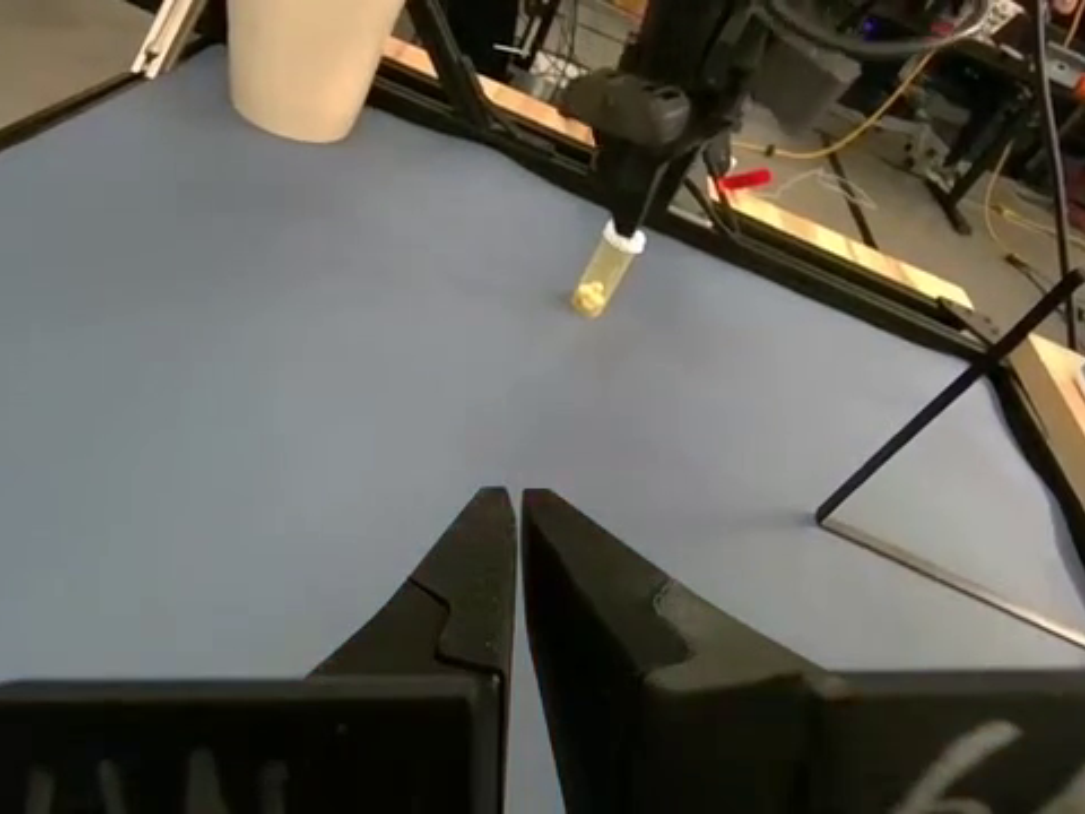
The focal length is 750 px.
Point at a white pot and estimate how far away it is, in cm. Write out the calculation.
Pixel: (308, 44)
Endpoints: (231, 71), (374, 71)
Size in pixels = 374 - 231 = 143 px
Real size: about 10.1 cm
Distance from the camera = focal length * real size / size in pixels = 750 * 10.1 / 143 = 53.0 cm
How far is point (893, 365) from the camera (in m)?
0.603
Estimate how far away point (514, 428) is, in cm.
39.8
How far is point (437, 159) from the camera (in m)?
0.601
